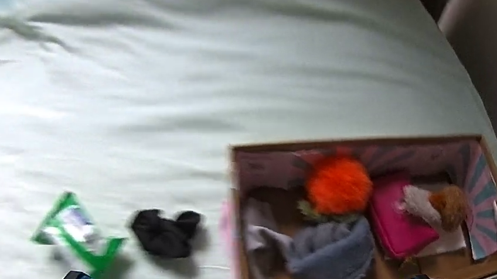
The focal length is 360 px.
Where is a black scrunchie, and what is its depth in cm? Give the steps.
Location: (166, 231)
Endpoints: (132, 233), (196, 236)
Apparent size = sqrt((196 - 132)**2 + (236 - 233)**2) = 64 px
Actual size ~ 7.3 cm
Depth = focal length * actual size / apparent size = 360 * 7.3 / 64 = 41.1 cm
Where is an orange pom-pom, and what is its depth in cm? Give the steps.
Location: (337, 185)
Endpoints: (305, 190), (370, 178)
Apparent size = sqrt((370 - 305)**2 + (190 - 178)**2) = 66 px
Actual size ~ 7.0 cm
Depth = focal length * actual size / apparent size = 360 * 7.0 / 66 = 38.2 cm
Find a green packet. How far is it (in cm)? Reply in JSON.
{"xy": [75, 237], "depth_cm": 35.8}
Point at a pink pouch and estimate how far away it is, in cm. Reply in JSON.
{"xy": [396, 226], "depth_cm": 37.8}
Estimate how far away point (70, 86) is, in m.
0.490
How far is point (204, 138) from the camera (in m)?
0.466
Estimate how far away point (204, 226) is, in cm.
41.6
